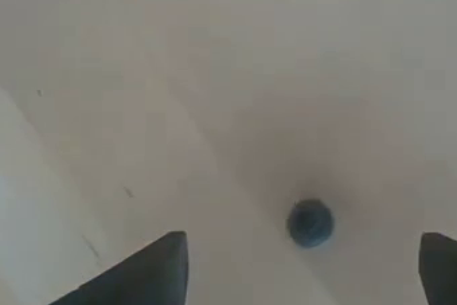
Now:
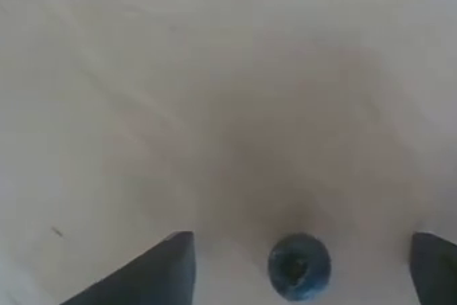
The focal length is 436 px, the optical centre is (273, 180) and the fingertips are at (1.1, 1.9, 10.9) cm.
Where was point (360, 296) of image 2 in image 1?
[355, 248]
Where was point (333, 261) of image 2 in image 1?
[336, 220]
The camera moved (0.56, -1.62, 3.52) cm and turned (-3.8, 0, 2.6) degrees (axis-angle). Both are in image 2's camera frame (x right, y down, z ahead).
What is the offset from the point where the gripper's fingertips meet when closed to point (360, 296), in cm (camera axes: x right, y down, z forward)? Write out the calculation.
Match in image 1: (355, 248)
Lens distortion: small
Corrected for the turn = (355, 248) rotated by (3.8, 0, -2.6) degrees = (357, 215)
Shift in y = 215 − 296 = -81 px
Pixels from centre = 215 − 180 = 35 px
Depth = (focal length × move down − pixels from centre × move ahead) ÷ shift = (436 × (-1.62) − 35 × 3.52) ÷ (-81) = (-706.32 − 123.2) ÷ (-81) = -829.52 ÷ (-81) = 10.2 cm
Right of the camera = (x − centre x) × depth ÷ focal length = (360 − 273) × 10.2 ÷ 436 = 2.0 cm
Down from the camera = (y − centre y) × depth ÷ focal length = (296 − 180) × 10.2 ÷ 436 = 2.7 cm
Offset = (right, down, depth) − fingertips = (2.0, 2.7, 10.2) − (1.1, 1.9, 10.9) = (0.9, 0.8, -0.7) cm
If I closed now, would that point be between the fingertips? yes
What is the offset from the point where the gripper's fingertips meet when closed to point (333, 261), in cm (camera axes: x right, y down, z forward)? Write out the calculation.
Match in image 1: (336, 220)
Lens distortion: small
Corrected for the turn = (336, 220) rotated by (3.8, 0, -2.6) degrees = (337, 188)
Shift in y = 188 − 261 = -73 px
Pixels from centre = 188 − 180 = 8 px
Depth = (focal length × move down − pixels from centre × move ahead) ÷ shift = (436 × (-1.62) − 8 × 3.52) ÷ (-73) = (-706.32 − 28.16) ÷ (-73) = -734.48 ÷ (-73) = 10.1 cm
Right of the camera = (x − centre x) × depth ÷ focal length = (333 − 273) × 10.1 ÷ 436 = 1.4 cm
Down from the camera = (y − centre y) × depth ÷ focal length = (261 − 180) × 10.1 ÷ 436 = 1.9 cm
Offset = (right, down, depth) − fingertips = (1.4, 1.9, 10.1) − (1.1, 1.9, 10.9) = (0.3, 0.0, -0.8) cm
If I closed now, would that point be between the fingertips? yes
